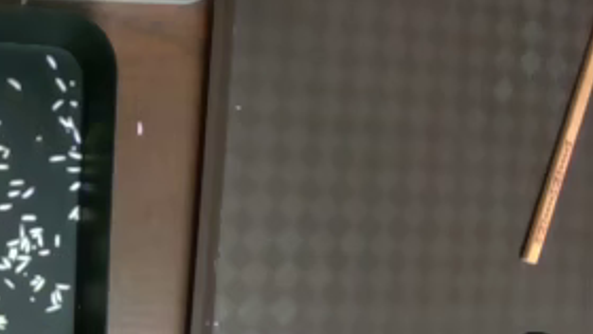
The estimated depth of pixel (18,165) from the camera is 30.4 centimeters.
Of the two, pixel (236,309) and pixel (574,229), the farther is pixel (574,229).
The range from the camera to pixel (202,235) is 34.0 centimeters.
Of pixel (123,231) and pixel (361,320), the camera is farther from pixel (361,320).
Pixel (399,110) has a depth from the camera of 38.6 centimeters.
